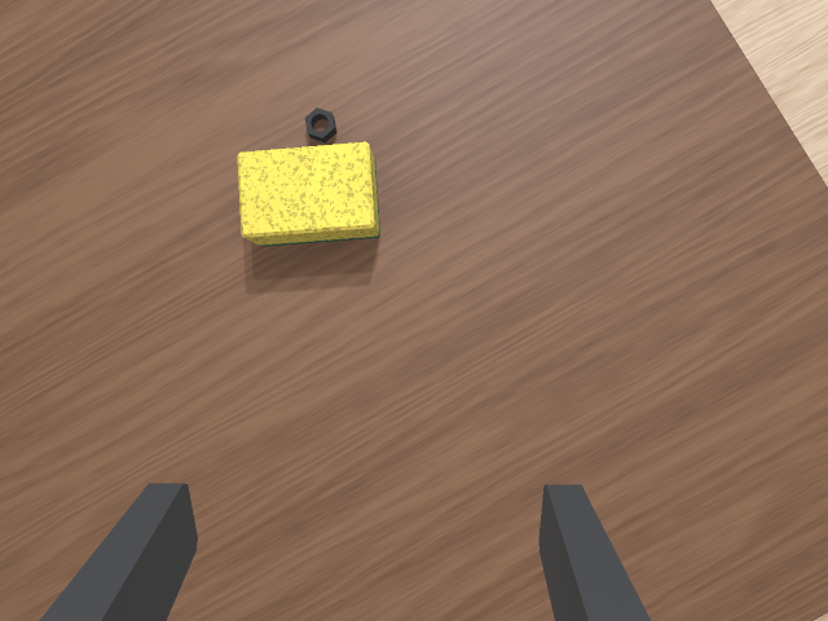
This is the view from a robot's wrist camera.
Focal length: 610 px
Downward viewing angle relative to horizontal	86°
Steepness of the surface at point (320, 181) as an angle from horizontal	0°
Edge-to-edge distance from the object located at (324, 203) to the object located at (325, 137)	15 mm
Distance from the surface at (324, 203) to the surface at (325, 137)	63 mm
